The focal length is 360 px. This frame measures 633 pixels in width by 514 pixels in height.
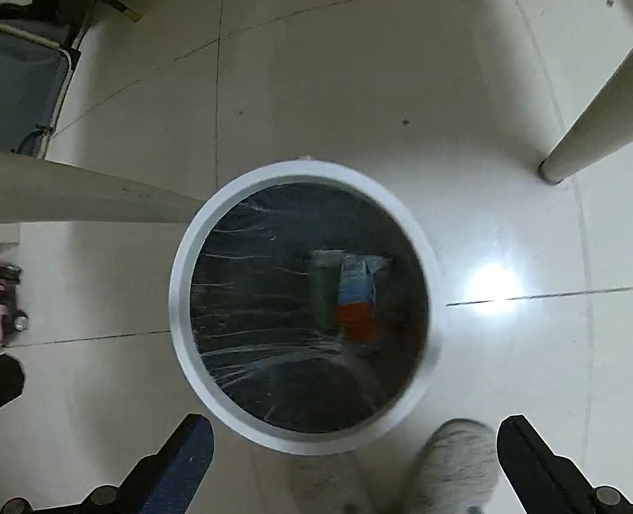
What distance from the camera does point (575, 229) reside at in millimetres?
412

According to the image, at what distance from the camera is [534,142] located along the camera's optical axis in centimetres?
43.5

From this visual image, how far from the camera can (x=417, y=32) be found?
19.43 inches

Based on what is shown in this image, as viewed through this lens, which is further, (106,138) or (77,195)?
(106,138)

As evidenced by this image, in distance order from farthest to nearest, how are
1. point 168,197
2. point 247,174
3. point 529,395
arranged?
point 168,197 > point 529,395 > point 247,174

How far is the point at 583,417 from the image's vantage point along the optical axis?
38.7 centimetres

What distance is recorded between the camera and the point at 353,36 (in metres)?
0.526

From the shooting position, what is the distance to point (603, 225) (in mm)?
398

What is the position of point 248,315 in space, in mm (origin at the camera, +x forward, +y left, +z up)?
(382, 73, -61)

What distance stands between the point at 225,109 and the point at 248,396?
1.569 feet

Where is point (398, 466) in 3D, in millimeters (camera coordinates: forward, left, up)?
(466, -118, -309)

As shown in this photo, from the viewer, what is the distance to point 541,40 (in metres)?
0.430

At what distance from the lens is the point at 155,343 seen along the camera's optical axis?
59.9cm

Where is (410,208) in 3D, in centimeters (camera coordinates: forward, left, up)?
(48.6, -12.7, 6.8)

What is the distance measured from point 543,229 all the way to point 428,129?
0.699 feet

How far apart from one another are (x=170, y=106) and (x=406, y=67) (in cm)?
43.5

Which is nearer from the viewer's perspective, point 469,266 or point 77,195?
point 77,195

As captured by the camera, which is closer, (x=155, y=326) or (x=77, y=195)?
(x=77, y=195)

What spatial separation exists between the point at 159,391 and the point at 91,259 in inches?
12.34

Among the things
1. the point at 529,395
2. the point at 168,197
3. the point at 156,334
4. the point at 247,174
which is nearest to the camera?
the point at 247,174

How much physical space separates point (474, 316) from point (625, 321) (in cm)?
24.2

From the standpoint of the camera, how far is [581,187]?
412mm

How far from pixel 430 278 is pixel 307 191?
0.142m
